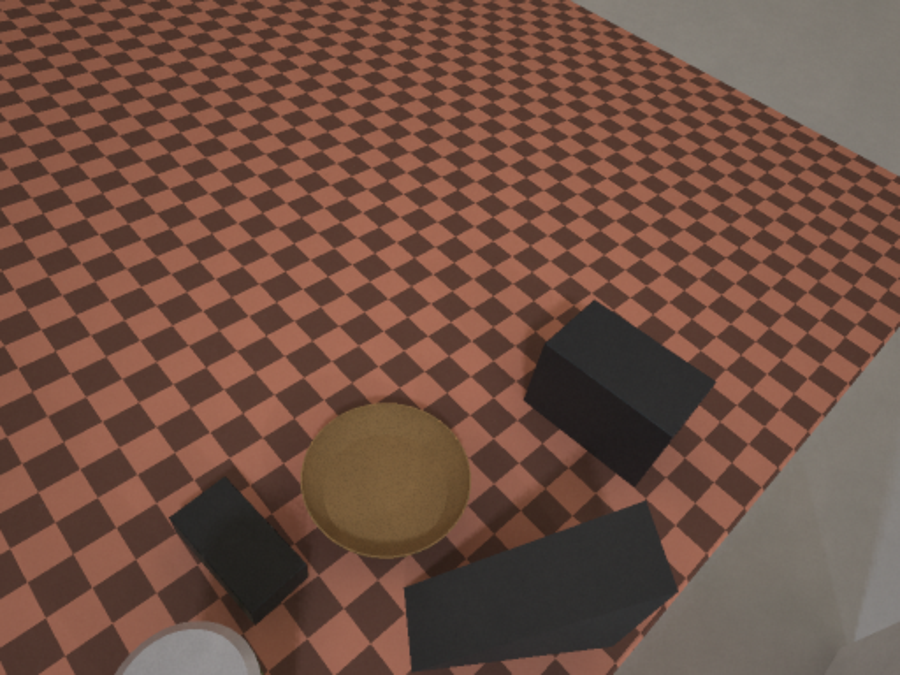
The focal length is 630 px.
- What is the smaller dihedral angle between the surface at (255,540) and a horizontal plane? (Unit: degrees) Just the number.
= 0
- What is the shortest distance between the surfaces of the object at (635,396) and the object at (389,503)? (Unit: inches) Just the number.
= 2.9
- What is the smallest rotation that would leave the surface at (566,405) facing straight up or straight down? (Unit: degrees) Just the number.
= 90
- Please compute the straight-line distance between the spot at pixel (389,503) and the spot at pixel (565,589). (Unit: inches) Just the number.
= 5.1
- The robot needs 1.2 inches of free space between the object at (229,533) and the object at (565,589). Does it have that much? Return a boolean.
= true
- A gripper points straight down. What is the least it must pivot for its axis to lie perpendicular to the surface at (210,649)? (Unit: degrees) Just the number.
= 0
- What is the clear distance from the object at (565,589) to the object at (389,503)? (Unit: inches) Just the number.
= 0.6
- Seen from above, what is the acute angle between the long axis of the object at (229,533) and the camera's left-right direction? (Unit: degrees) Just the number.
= 42
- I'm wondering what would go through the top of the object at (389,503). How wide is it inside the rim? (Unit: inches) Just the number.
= 4.1
